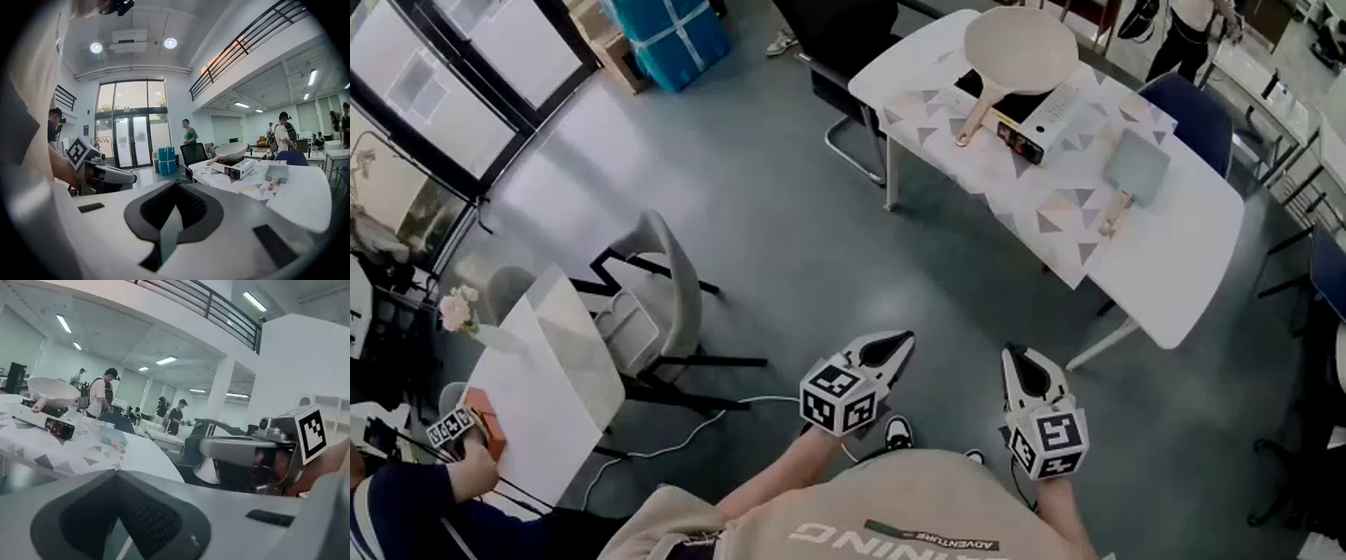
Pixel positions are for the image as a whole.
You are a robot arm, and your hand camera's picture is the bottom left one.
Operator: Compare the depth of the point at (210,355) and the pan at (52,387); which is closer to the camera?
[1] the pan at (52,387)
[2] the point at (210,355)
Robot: [1] the pan at (52,387)
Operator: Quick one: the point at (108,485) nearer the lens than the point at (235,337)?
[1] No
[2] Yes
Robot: [2] Yes
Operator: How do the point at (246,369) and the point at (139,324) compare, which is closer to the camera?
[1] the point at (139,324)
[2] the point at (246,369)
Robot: [1] the point at (139,324)
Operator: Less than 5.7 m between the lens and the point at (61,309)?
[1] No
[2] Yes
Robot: [2] Yes
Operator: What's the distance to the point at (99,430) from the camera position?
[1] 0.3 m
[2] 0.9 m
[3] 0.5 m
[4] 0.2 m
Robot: [2] 0.9 m
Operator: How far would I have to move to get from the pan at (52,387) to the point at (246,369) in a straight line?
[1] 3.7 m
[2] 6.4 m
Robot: [1] 3.7 m
